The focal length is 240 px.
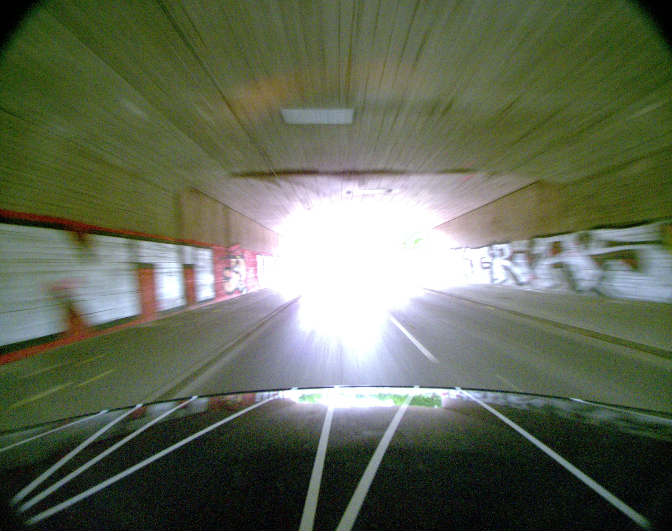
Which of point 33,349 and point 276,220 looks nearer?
point 33,349

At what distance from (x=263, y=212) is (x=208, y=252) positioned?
13.7ft

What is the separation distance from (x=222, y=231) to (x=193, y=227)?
229cm

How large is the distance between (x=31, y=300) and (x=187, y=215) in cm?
517

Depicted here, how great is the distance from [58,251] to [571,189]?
48.2ft

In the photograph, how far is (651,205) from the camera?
6338mm

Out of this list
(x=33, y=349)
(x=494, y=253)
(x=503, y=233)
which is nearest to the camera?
(x=33, y=349)

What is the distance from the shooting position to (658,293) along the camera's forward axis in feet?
20.6

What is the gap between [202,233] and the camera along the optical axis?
963 cm

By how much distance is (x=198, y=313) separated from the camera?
8.69 meters

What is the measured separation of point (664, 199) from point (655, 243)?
3.70ft

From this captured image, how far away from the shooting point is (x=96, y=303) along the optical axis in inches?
212

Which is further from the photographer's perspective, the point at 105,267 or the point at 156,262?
the point at 156,262

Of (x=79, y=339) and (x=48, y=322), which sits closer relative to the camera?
(x=48, y=322)

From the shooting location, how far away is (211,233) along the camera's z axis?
10329mm

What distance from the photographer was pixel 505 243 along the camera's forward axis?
12047 millimetres

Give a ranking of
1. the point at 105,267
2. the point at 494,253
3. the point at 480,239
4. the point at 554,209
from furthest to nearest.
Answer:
the point at 480,239, the point at 494,253, the point at 554,209, the point at 105,267

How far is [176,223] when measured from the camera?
26.6 ft

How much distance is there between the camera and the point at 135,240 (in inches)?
255

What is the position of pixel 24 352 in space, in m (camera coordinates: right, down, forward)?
(-5.43, 1.46, 4.09)

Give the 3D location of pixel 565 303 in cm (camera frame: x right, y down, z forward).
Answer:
(766, 117, 793)

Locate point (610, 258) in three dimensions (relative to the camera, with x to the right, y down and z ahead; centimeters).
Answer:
(852, -31, 737)

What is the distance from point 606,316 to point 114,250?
41.4ft
